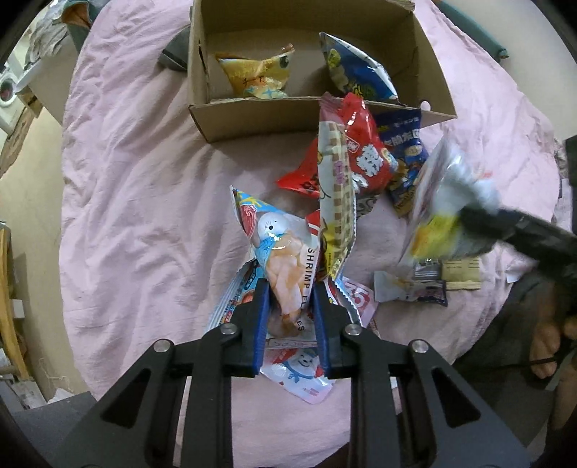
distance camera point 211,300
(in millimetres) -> 173 millimetres.
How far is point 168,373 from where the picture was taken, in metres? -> 0.053 metres.
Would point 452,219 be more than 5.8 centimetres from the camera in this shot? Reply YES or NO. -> YES.
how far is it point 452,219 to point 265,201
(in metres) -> 0.155 metres.
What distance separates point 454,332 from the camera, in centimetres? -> 17.1 centimetres.
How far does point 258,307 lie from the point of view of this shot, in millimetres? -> 89 millimetres.
